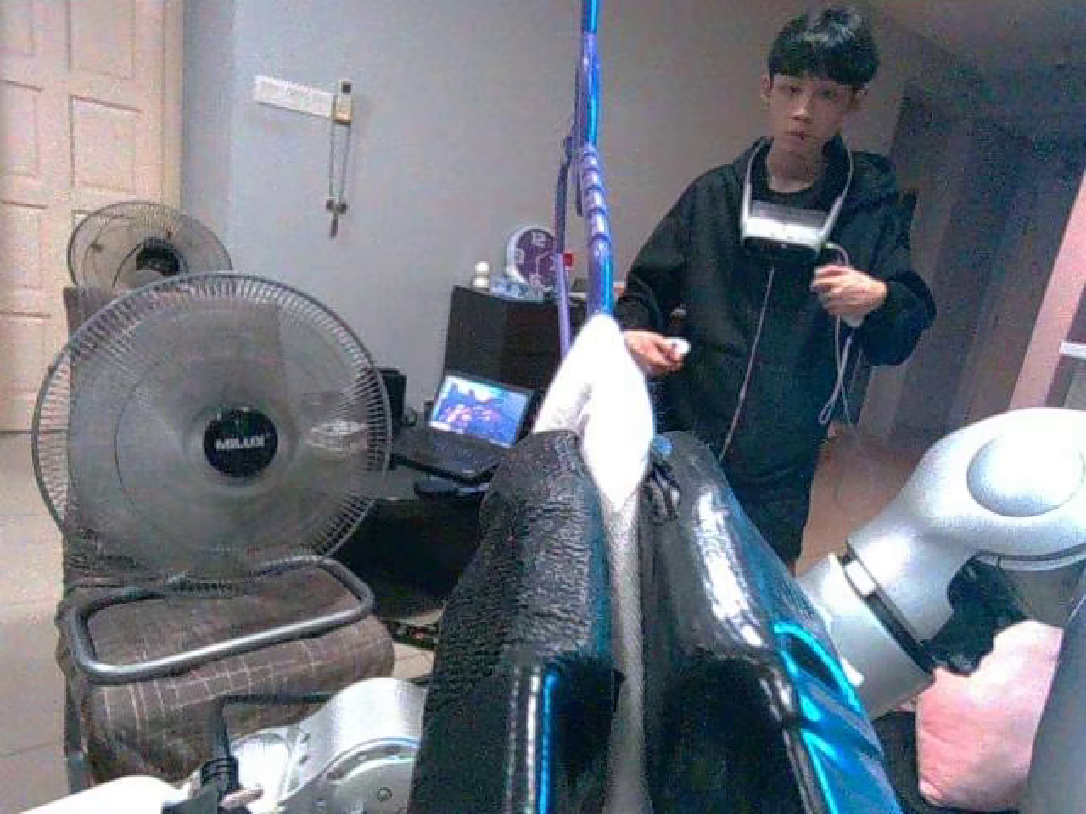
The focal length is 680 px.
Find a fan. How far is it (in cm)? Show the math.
Position in the image: (212, 433)
Edge pixels: (211, 273), (211, 587)
Apparent size = 587 - 273 = 314 px
Physical size: about 46.4 cm
Depth = focal length * physical size / apparent size = 680 * 46.4 / 314 = 100.5 cm
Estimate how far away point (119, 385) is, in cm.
90.0
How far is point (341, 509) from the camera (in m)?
1.086
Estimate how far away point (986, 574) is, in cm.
27.5
